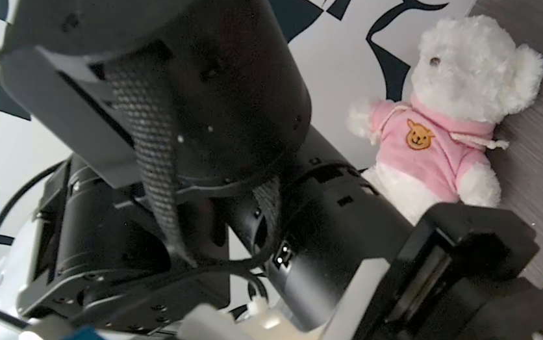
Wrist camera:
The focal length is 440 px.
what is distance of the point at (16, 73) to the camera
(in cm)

13.9

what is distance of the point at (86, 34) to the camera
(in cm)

12.7

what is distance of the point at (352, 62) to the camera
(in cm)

65.6

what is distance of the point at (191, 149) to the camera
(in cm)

13.4

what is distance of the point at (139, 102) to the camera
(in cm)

12.1

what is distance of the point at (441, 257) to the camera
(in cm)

11.0

